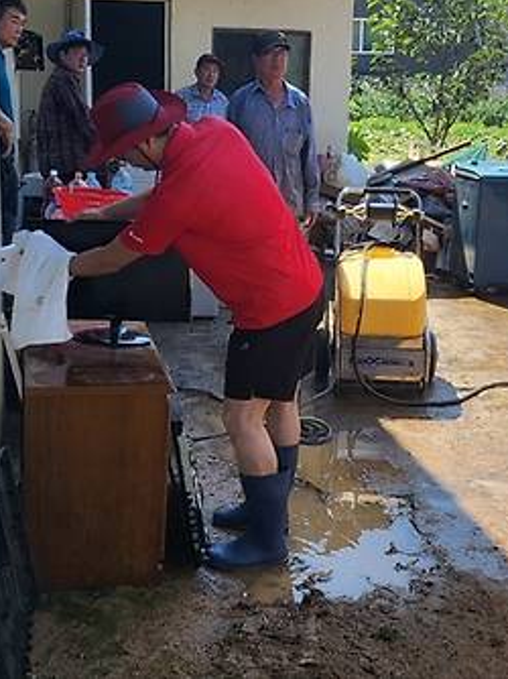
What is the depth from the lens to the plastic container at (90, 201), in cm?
477.3
